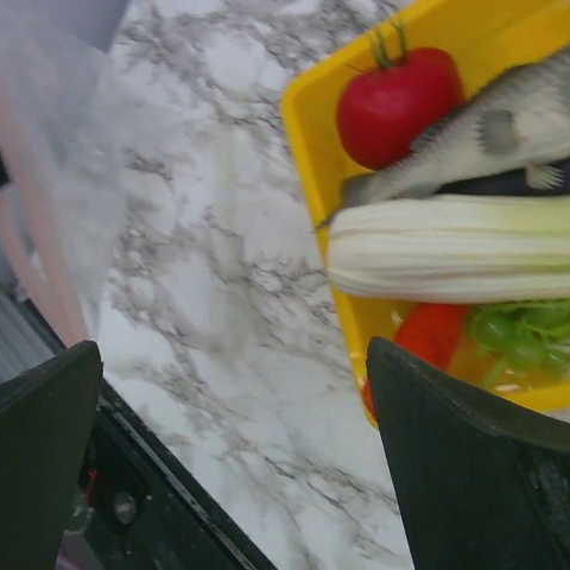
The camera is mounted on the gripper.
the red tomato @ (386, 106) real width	1.8 inches
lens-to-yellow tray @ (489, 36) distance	12.0 inches
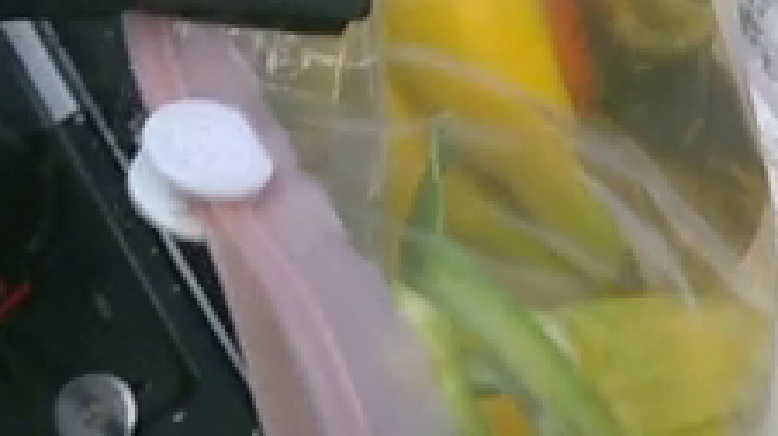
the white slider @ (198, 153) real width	0.7 inches
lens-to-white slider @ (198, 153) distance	6.2 inches
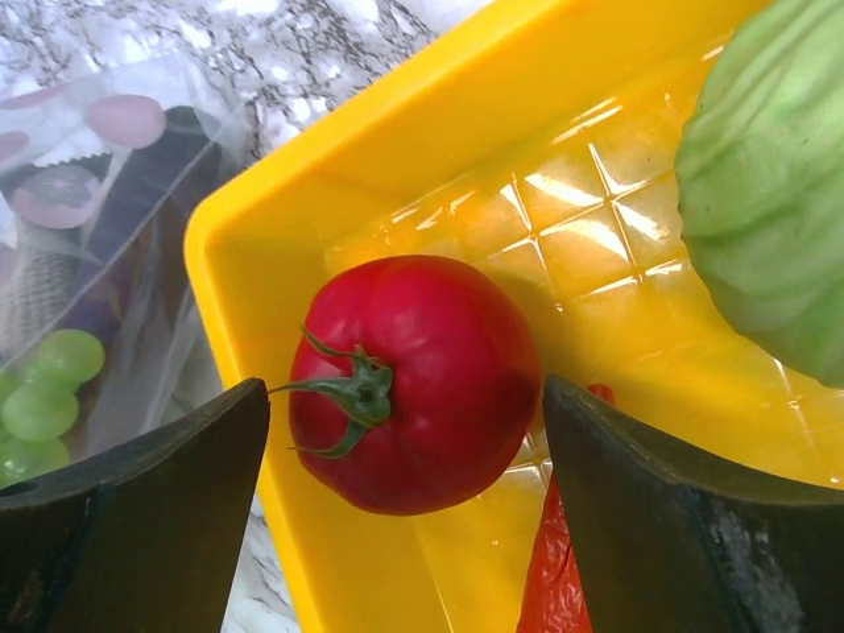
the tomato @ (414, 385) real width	2.7 inches
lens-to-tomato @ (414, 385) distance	5.3 inches
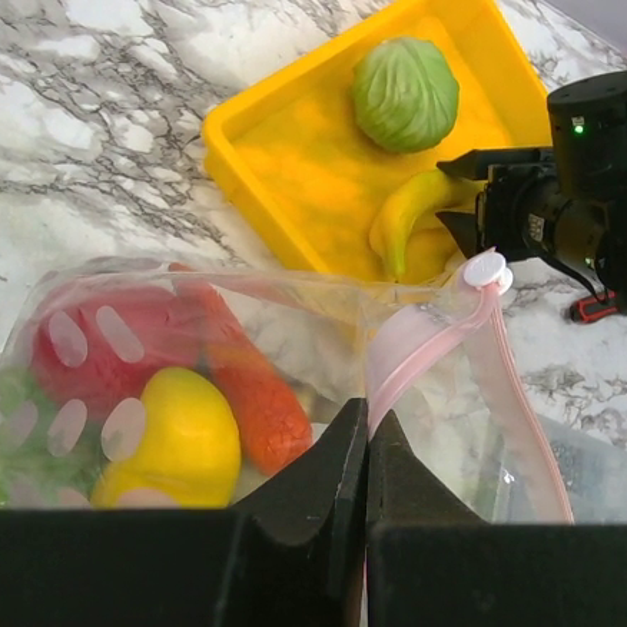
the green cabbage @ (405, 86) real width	3.7 inches
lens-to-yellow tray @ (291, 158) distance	19.1 inches
